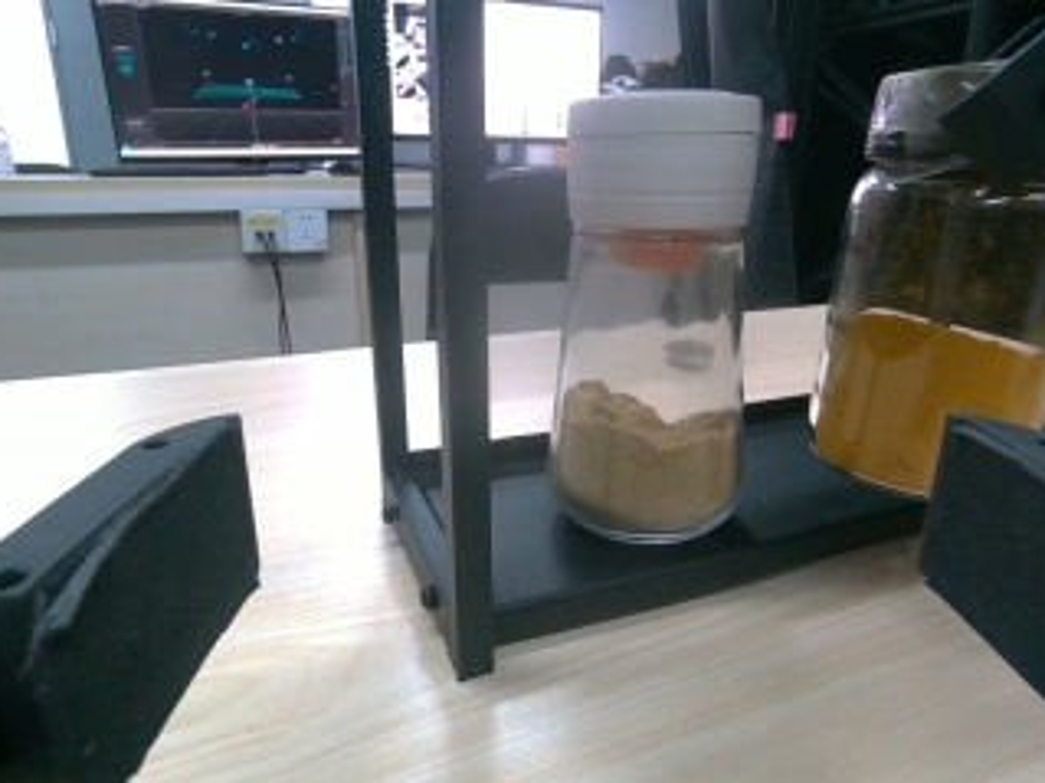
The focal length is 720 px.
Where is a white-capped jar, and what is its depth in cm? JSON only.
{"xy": [656, 309], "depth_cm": 25.1}
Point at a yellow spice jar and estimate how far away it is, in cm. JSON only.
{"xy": [954, 329], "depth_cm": 22.0}
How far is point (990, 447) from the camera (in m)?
0.086
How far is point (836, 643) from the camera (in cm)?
24.3
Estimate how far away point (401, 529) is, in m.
0.304
